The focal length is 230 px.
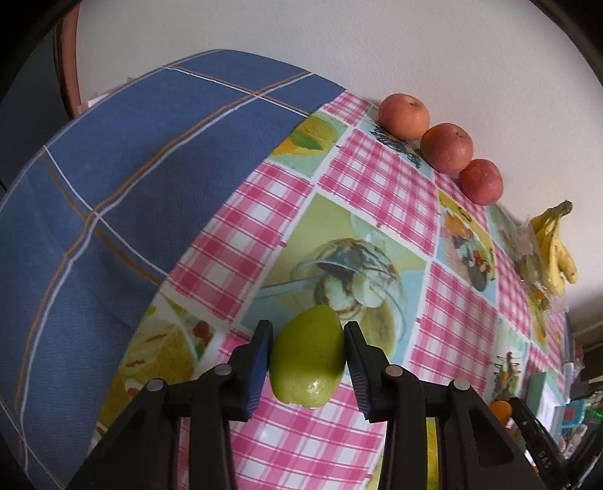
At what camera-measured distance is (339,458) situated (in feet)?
0.35

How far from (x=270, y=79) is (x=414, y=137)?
8.51 inches

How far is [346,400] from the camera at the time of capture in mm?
123

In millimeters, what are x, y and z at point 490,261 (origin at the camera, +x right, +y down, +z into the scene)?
(233, -5, 224)

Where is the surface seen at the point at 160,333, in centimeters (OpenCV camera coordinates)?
(-8.1, 3.8, 10.7)

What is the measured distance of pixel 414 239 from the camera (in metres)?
0.19

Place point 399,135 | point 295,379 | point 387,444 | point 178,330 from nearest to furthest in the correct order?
point 387,444
point 295,379
point 178,330
point 399,135

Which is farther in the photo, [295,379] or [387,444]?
[295,379]

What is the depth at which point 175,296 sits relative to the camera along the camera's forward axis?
0.12 m

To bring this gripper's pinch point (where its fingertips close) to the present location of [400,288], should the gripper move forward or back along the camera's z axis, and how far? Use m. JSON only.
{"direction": "forward", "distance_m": 0.035}

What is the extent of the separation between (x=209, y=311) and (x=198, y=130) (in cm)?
16.5

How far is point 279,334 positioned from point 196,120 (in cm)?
21.2

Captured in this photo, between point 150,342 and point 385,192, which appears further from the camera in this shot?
point 385,192

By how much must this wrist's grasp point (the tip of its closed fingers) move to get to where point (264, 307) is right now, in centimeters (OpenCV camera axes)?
(-2.3, -1.0, 0.2)

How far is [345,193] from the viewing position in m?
0.18

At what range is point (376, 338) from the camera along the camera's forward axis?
14.5 cm

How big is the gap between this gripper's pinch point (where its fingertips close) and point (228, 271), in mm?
55

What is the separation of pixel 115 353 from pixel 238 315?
82 millimetres

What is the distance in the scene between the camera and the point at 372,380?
7.1 centimetres

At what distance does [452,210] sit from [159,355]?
31.2 centimetres

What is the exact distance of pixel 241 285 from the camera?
0.13m

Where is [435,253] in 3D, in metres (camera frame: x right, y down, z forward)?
(0.122, -0.011, 0.191)

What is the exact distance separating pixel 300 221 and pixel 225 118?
0.14 meters

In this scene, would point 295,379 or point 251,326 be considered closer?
point 295,379

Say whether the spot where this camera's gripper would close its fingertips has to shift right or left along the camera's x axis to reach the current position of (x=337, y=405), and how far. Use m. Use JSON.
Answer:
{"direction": "right", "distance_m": 0.020}

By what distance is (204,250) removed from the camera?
0.438 ft

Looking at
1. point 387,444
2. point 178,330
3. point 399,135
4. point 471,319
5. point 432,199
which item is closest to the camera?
point 387,444
